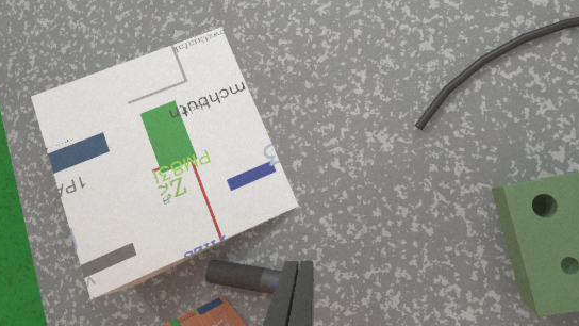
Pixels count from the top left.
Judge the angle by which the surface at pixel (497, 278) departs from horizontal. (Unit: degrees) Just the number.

0

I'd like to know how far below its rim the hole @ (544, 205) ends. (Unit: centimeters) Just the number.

1.8

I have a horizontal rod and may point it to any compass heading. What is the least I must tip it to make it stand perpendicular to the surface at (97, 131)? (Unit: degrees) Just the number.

74

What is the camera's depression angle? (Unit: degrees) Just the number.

72

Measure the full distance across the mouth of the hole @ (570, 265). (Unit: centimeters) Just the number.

0.8

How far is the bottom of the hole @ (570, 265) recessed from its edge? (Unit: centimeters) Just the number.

0.5

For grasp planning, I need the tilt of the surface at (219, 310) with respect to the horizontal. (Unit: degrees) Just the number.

90

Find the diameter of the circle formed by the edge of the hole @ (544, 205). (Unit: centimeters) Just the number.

1.2

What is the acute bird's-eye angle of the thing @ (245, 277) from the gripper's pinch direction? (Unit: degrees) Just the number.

8

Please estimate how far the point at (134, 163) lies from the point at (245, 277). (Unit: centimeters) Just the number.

10.1

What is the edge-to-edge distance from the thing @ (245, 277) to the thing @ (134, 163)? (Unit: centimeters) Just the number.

0.7

